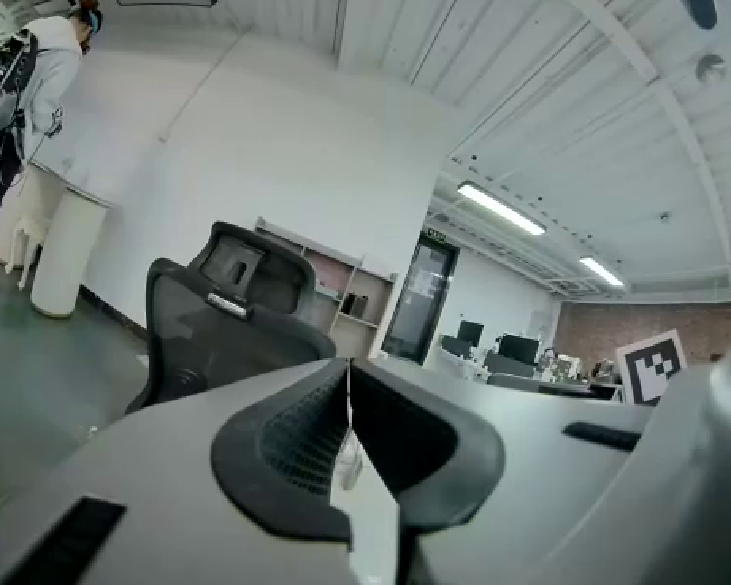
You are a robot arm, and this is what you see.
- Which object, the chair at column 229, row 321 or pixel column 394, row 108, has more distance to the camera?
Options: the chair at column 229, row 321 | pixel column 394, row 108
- pixel column 394, row 108
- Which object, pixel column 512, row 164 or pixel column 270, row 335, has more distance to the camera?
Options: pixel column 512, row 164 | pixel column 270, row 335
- pixel column 512, row 164
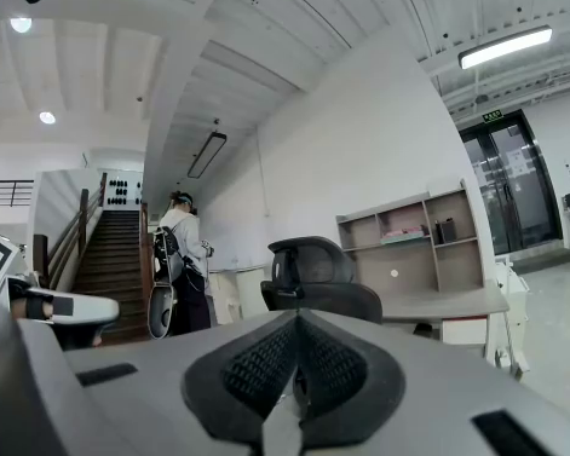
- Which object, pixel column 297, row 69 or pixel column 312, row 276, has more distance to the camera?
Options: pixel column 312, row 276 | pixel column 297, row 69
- pixel column 297, row 69
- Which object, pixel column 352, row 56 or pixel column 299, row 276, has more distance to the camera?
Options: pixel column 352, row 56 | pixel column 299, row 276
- pixel column 352, row 56
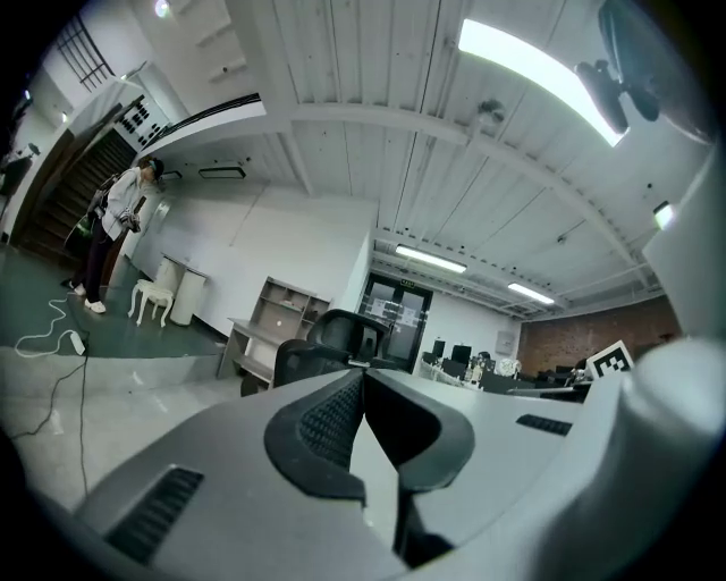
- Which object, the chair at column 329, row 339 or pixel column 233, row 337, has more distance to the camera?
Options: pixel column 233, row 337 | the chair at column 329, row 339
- pixel column 233, row 337
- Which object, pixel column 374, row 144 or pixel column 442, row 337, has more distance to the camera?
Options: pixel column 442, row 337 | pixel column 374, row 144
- pixel column 442, row 337
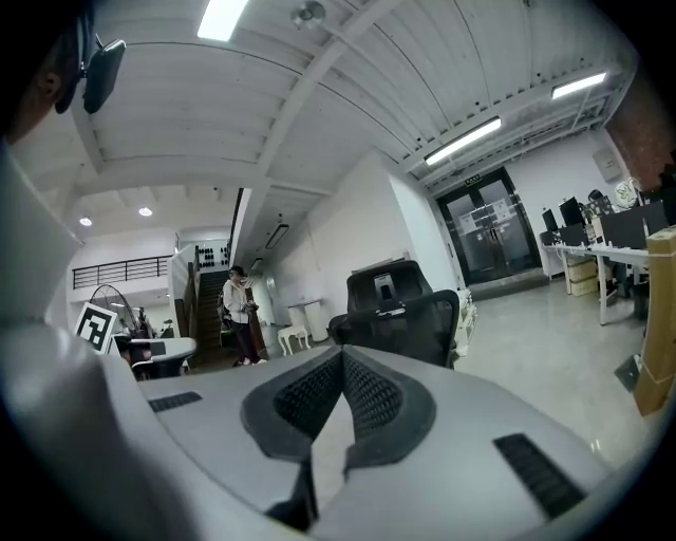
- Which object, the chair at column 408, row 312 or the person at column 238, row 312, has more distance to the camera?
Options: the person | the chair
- the person
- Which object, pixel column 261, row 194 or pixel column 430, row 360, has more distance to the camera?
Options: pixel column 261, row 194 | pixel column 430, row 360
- pixel column 261, row 194
